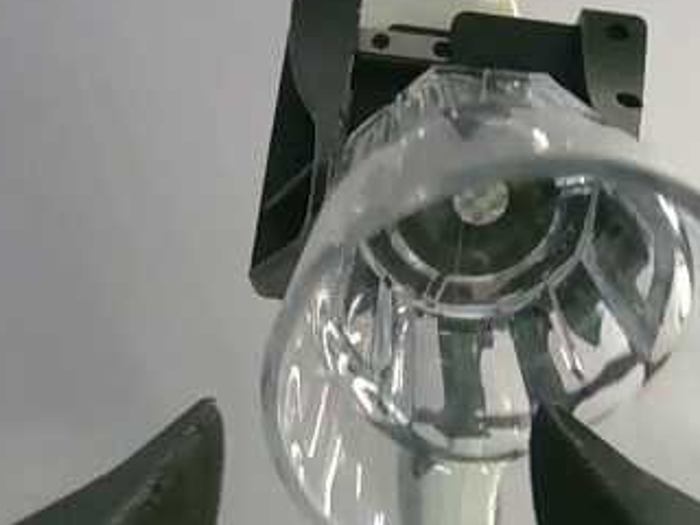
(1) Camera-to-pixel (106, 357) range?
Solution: 772 millimeters
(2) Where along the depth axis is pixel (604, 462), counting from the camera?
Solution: 113 millimeters
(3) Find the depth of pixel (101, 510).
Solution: 98 millimeters
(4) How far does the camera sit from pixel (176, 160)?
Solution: 759 millimeters
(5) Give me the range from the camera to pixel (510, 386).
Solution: 179 millimeters
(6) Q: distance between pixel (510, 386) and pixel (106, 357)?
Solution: 647 millimeters
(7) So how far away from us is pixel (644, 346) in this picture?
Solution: 169 millimeters
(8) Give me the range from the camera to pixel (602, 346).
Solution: 174 millimeters
